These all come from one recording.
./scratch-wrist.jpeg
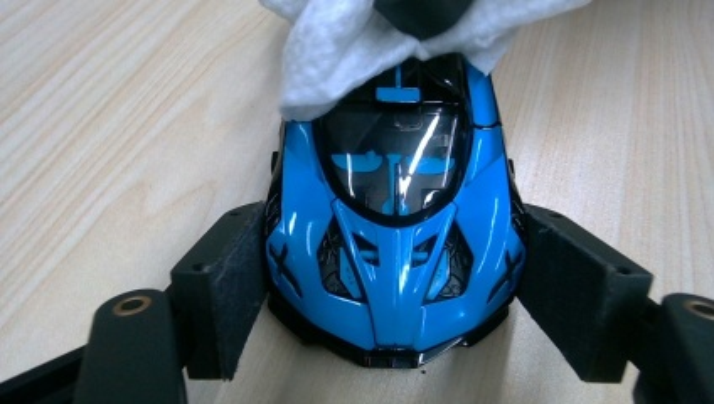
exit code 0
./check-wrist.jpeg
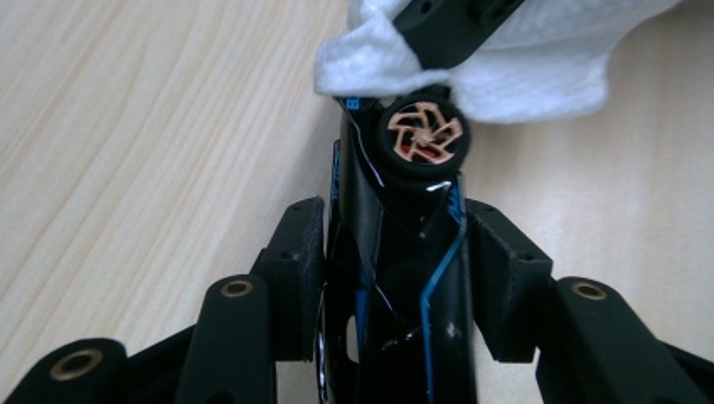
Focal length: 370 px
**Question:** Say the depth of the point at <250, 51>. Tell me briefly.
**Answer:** Depth: 0.181 meters.

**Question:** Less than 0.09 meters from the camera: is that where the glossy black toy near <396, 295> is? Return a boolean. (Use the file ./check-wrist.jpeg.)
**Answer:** True

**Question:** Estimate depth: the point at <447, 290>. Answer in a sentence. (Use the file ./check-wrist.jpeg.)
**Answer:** The camera is 0.074 meters from the point at <447, 290>.

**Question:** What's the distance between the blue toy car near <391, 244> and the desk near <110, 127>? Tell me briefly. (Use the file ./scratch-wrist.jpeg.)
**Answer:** Around 0.116 meters.

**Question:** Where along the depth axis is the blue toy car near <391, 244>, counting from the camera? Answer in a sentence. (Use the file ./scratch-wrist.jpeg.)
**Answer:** That's 0.080 meters.

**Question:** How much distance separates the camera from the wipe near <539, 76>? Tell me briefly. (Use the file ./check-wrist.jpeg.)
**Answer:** Depth: 0.106 meters.

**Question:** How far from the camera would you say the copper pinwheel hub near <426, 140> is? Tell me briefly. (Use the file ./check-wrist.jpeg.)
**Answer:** Somewhere near 0.073 meters.

